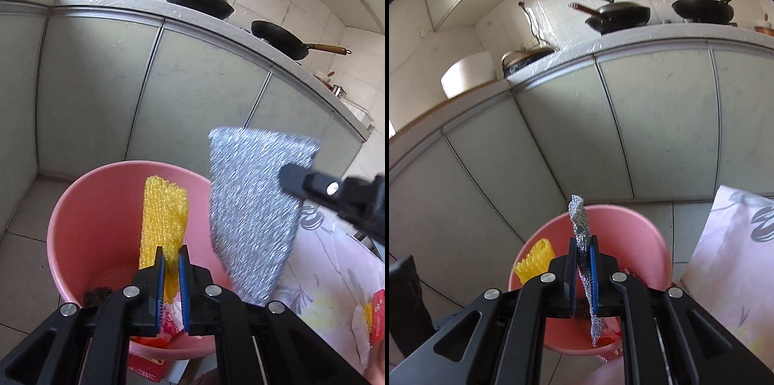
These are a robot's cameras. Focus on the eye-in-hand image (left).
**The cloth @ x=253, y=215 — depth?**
I'd estimate 14.7 cm.

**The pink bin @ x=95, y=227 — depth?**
I'd estimate 22.7 cm.

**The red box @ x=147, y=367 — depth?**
I'd estimate 23.9 cm.

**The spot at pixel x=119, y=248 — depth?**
I'd estimate 30.6 cm.

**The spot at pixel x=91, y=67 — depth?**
I'd estimate 49.7 cm.

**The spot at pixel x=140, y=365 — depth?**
I'd estimate 23.7 cm.

